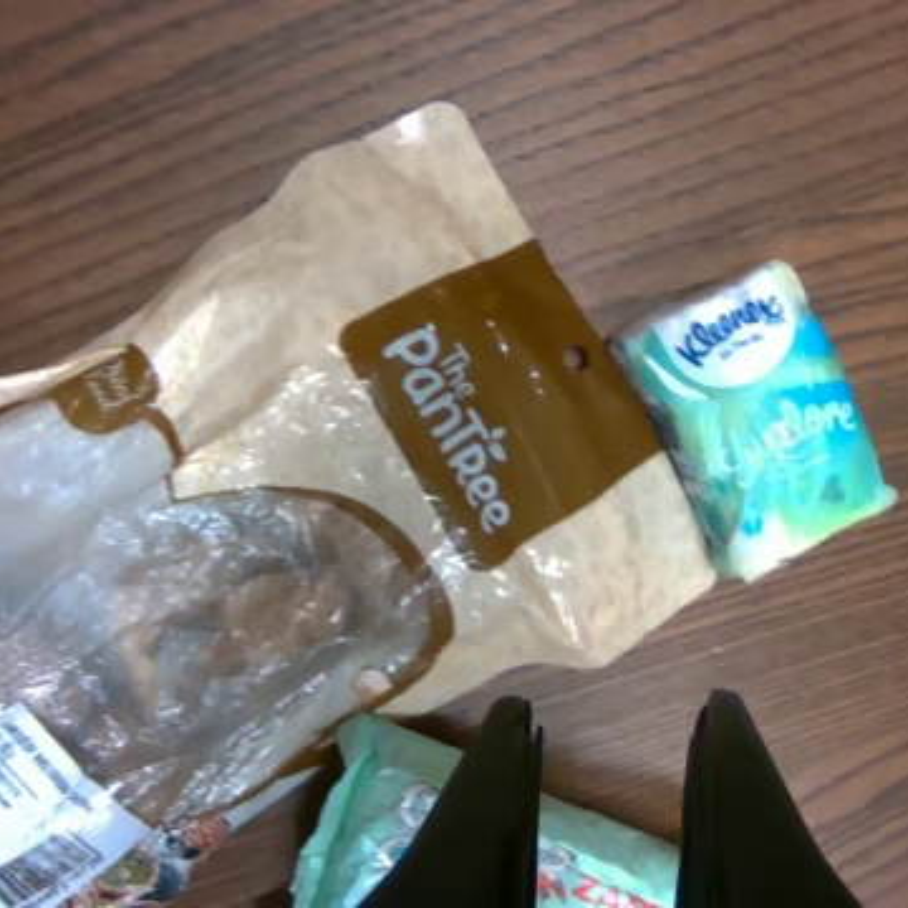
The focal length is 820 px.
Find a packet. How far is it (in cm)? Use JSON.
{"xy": [213, 538], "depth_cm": 19.5}
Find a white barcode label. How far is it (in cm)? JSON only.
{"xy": [34, 831], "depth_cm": 19.0}
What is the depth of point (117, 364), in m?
0.189
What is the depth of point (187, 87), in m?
0.208
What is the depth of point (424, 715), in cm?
23.7
